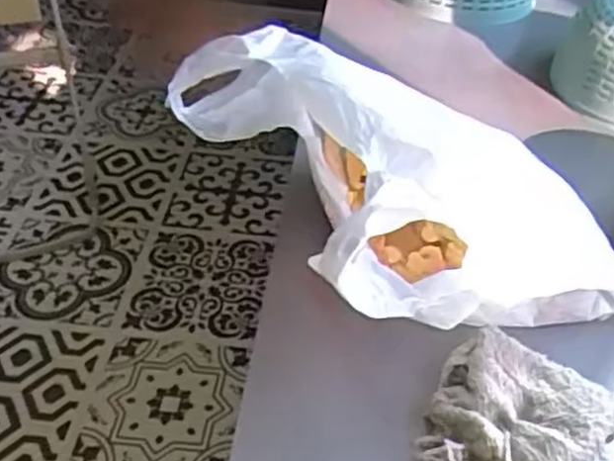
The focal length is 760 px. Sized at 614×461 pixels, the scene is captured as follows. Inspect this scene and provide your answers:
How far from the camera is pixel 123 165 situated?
7.066ft

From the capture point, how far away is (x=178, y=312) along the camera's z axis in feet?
5.777

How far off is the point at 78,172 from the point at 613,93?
62.45 inches

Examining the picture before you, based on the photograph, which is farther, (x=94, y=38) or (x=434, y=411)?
(x=94, y=38)

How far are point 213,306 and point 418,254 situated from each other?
1139mm

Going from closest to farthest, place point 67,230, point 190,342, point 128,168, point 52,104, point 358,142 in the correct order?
point 358,142, point 190,342, point 67,230, point 128,168, point 52,104

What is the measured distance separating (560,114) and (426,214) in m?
0.551

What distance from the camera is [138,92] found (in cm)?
241.7

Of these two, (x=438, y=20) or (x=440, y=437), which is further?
(x=438, y=20)

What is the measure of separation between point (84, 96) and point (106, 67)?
0.392 feet

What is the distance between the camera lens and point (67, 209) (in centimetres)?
200.0

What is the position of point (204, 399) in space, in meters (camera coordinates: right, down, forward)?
(-0.209, 0.345, 1.591)

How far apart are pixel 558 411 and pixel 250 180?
1621 millimetres

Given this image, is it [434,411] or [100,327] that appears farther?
[100,327]

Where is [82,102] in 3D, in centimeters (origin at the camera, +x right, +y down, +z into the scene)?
(-71.3, -41.0, 249.7)

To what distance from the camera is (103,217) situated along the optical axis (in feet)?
6.551

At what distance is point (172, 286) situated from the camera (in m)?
1.824

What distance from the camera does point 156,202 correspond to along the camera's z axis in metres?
2.026

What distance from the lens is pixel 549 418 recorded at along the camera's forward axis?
576mm

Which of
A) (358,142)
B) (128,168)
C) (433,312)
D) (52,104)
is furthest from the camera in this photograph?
(52,104)

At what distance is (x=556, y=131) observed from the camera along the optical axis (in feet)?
3.014

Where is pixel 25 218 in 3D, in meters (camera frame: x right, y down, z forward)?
(-0.702, -0.032, 1.977)

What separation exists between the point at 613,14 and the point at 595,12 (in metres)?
0.027
